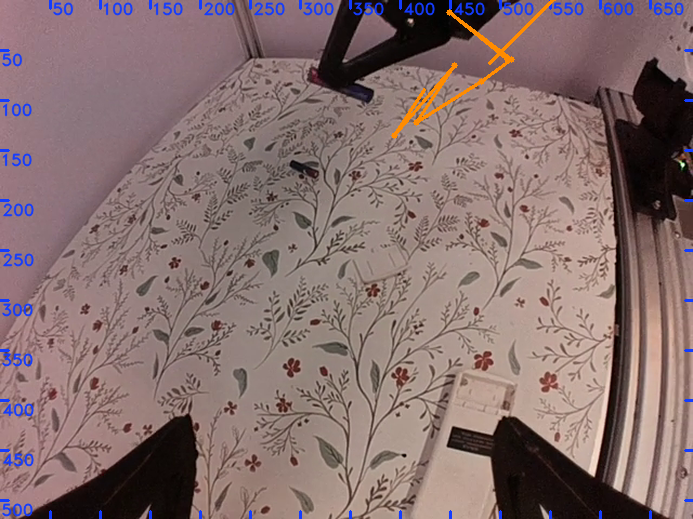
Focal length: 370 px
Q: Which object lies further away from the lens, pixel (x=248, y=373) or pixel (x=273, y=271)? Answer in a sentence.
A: Seen from the camera, of pixel (x=248, y=373) and pixel (x=273, y=271) the further one is pixel (x=273, y=271).
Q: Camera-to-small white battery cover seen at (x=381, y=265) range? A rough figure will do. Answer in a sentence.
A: From the viewpoint of this photo, the small white battery cover seen at (x=381, y=265) is 37cm away.
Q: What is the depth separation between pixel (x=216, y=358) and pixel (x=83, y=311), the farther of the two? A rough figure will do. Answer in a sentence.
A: The extra depth of pixel (x=83, y=311) over pixel (x=216, y=358) is 5cm.
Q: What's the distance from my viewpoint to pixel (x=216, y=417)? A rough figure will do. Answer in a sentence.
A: The z-distance from the camera to pixel (x=216, y=417) is 30cm.
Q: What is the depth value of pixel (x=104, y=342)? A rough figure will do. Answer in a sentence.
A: The depth of pixel (x=104, y=342) is 36cm.
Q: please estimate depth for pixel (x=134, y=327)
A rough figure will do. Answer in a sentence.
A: The picture puts pixel (x=134, y=327) at a depth of 36cm.
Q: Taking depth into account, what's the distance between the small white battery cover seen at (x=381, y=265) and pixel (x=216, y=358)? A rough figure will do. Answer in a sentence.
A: The 3D distance between the small white battery cover seen at (x=381, y=265) and pixel (x=216, y=358) comes to 19cm.
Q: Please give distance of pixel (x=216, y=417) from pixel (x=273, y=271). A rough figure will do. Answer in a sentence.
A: As the crow flies, pixel (x=216, y=417) to pixel (x=273, y=271) is 16cm.
